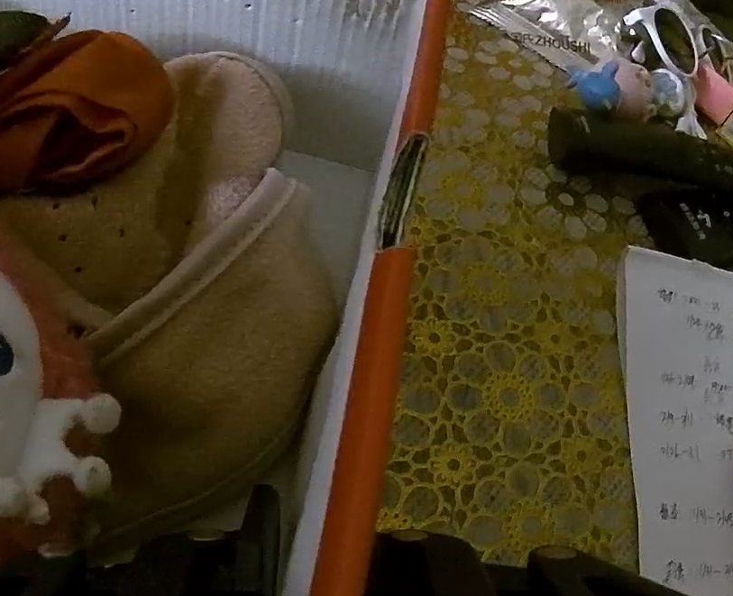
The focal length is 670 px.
3D distance between the surface at <281, 451> and the surface at <147, 297> = 5.5 cm
true distance the surface at <43, 123> to the surface at <452, 268> = 15.6 cm
viewer distance to the surface at <624, 361> = 24.6 cm
